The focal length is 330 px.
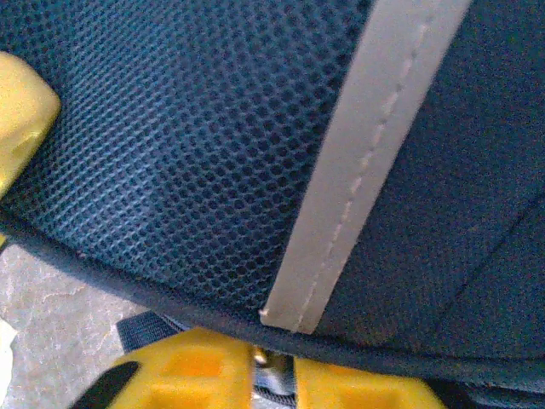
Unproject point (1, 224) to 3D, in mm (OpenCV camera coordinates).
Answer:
(-62, 5, 74)

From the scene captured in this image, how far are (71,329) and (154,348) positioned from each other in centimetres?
26.2

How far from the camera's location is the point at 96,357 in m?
0.26

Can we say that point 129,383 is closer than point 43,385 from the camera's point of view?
Yes

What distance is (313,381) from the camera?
5.8cm

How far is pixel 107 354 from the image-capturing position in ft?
0.82

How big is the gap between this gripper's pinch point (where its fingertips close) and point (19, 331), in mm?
345

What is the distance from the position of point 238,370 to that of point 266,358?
0.040 feet

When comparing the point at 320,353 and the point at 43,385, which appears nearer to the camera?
the point at 320,353

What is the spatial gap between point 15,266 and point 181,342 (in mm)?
343

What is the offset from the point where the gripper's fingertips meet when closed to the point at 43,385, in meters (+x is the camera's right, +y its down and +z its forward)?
(-0.207, 0.129, 0.201)

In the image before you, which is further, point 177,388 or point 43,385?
point 43,385

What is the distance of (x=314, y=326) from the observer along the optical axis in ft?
0.24

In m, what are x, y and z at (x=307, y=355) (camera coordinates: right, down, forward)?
(0.006, 0.029, 0.063)

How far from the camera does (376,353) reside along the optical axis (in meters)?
0.06

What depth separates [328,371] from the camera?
6.1cm

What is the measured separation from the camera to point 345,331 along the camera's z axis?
0.240ft

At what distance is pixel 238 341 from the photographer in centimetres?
7.1

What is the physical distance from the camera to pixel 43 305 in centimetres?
29.6

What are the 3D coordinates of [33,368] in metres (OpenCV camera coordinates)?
(-0.223, 0.153, 0.303)

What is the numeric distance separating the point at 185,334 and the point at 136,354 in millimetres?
11

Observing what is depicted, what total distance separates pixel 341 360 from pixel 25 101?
0.08m

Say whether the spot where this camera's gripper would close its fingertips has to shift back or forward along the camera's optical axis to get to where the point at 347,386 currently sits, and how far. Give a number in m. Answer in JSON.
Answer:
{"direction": "back", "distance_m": 0.036}

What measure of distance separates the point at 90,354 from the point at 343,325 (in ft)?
0.87
